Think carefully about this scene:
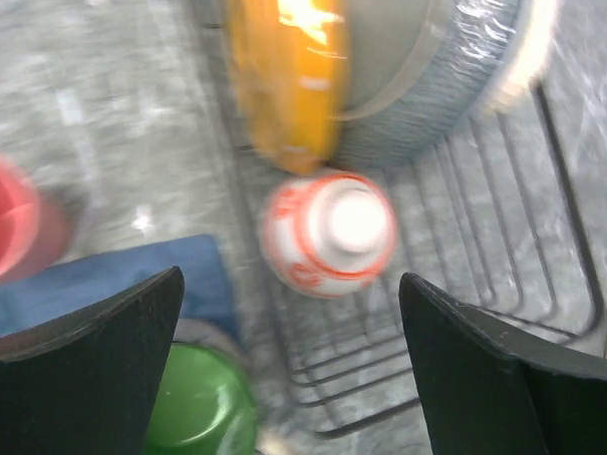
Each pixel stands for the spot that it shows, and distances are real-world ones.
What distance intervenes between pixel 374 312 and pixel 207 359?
190 millimetres

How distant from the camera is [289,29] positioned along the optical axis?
18.0cm

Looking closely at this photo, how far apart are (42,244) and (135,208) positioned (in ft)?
0.302

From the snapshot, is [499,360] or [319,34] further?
[319,34]

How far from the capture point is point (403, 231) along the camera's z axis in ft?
1.260

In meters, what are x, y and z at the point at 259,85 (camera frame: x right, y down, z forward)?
(-0.028, -0.089, 0.248)

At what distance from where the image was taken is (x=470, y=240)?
40.2 cm

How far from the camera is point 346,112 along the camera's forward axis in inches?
10.67

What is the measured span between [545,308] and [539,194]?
12.4 cm

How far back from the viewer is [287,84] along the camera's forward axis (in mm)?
198

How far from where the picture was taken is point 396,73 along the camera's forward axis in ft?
0.784

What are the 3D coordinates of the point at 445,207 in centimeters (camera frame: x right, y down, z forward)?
(14.5, -2.0, 39.9)

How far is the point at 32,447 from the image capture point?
7.1cm

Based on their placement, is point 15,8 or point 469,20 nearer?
point 469,20

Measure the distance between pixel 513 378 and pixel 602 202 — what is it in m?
0.503

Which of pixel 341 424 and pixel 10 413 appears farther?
pixel 341 424

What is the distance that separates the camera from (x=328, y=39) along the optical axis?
18.1 cm
